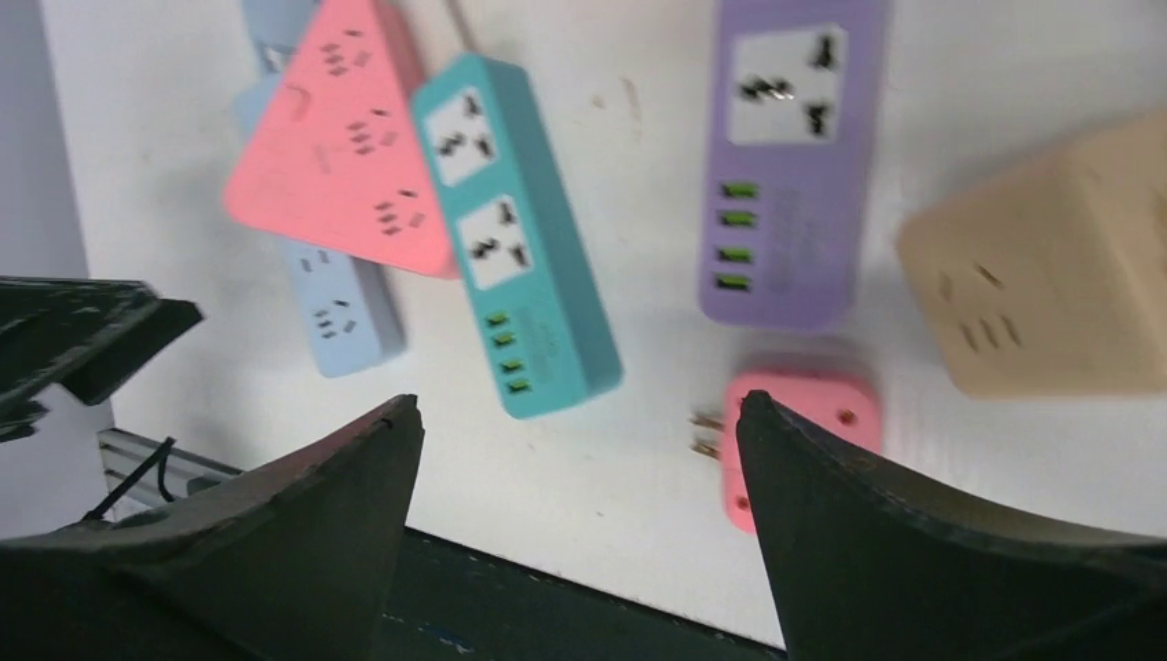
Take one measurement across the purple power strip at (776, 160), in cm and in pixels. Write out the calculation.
True span ≈ 5.3 cm
Edge pixels: (707, 155), (871, 167)
Apparent span = √((871 − 707)² + (167 − 155)²) = 164 px
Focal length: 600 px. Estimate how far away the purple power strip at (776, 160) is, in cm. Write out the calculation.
Distance from the camera = focal length × true span ÷ apparent span = 600 × 5.3 ÷ 164 = 19.4 cm
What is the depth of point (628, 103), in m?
0.254
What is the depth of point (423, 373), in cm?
34.3
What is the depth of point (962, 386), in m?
0.168
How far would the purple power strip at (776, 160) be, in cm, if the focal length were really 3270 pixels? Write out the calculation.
Distance from the camera = focal length × true span ÷ apparent span = 3270 × 5.3 ÷ 164 = 105.7 cm
